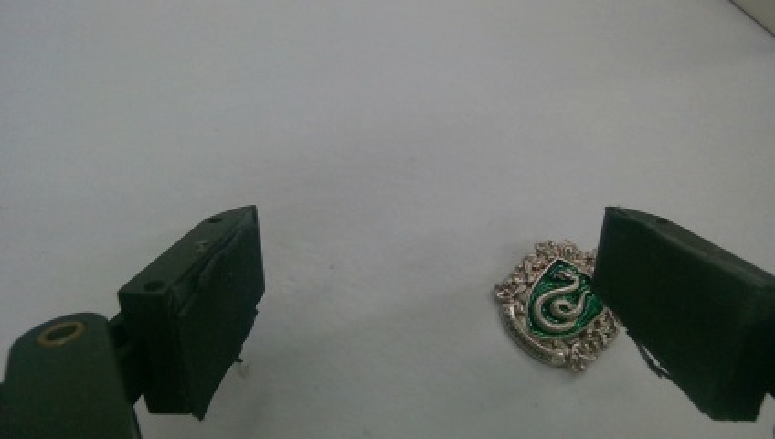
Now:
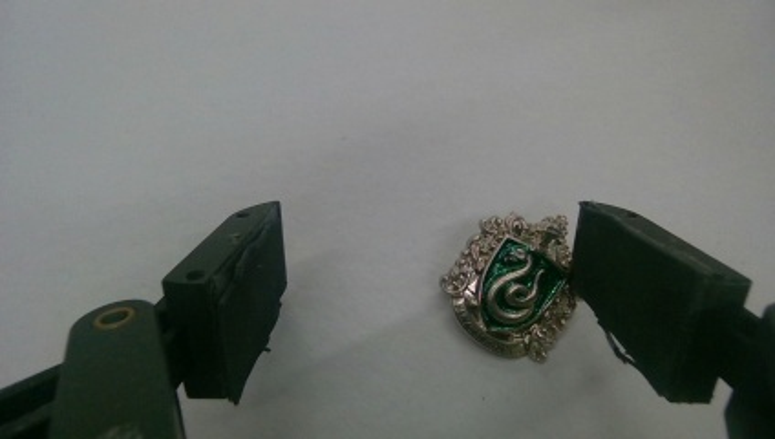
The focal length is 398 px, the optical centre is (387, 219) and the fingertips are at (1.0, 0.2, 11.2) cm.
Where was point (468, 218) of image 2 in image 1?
[522, 236]
